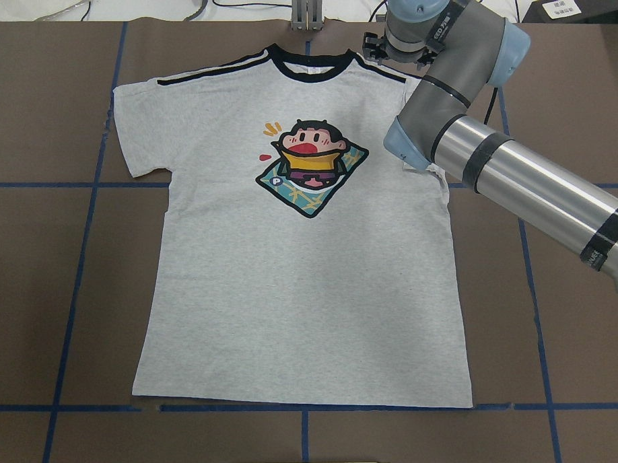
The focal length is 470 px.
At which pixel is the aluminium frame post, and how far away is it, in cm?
(306, 15), 99.2 cm
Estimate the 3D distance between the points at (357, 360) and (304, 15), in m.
0.713
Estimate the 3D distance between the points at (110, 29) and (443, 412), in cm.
102.3
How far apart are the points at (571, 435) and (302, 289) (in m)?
0.491
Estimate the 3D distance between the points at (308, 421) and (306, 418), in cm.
0.5
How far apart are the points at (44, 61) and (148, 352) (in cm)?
66.9
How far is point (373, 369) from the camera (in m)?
0.780
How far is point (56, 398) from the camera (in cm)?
75.9
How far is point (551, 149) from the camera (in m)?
0.934
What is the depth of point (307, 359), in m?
0.782
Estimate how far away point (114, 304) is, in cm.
81.6
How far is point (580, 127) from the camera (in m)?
0.950
